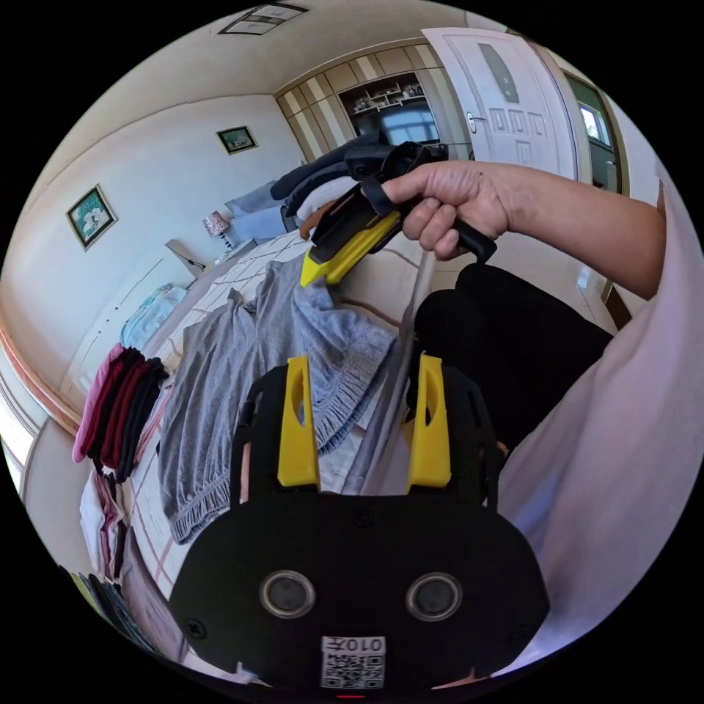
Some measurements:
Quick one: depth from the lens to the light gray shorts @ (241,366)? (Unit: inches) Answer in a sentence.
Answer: The light gray shorts @ (241,366) has a depth from the camera of 12.8 in.
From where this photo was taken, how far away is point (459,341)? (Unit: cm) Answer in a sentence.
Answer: From where the picture was taken, point (459,341) is about 30.8 cm away.
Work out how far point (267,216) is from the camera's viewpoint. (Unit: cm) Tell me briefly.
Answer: The distance between the lens and point (267,216) is 176.1 cm.
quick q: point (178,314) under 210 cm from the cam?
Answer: yep
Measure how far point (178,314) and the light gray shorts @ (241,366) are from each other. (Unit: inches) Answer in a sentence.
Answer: The distance separating point (178,314) and the light gray shorts @ (241,366) is roughly 49.3 in.
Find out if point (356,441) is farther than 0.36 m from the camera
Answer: nope
